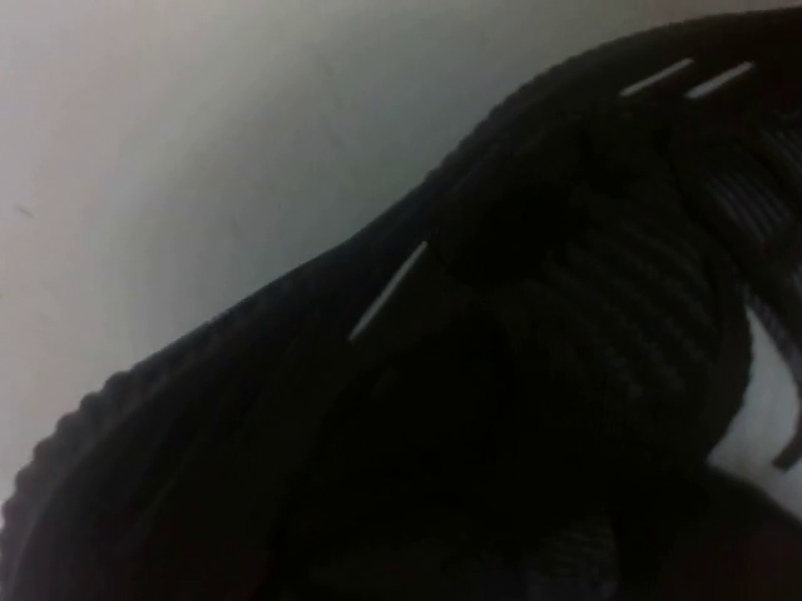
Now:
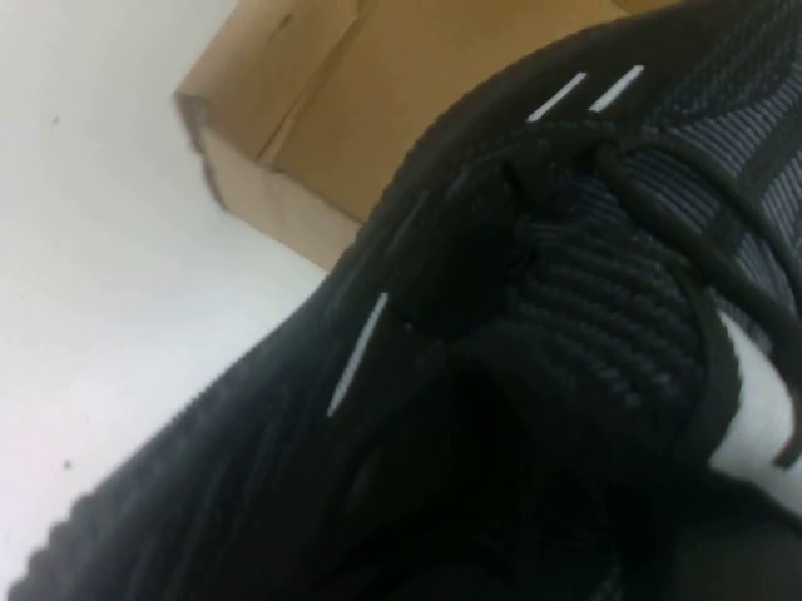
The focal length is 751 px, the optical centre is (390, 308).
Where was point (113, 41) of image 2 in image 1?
out of view
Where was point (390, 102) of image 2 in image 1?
out of view
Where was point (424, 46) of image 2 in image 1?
out of view
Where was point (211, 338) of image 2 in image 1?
out of view
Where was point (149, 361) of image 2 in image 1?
out of view
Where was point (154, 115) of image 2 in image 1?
out of view
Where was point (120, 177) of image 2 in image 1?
out of view
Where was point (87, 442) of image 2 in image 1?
out of view
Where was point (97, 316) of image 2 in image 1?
out of view
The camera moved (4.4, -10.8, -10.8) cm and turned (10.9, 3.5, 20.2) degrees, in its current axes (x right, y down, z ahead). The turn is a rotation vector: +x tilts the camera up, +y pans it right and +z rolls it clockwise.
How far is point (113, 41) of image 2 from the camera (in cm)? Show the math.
Match in image 1: out of view, so can't triangulate
Depth ~ 37.9 cm
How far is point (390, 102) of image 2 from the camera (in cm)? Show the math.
Match in image 1: out of view, so can't triangulate
Depth ~ 38.3 cm
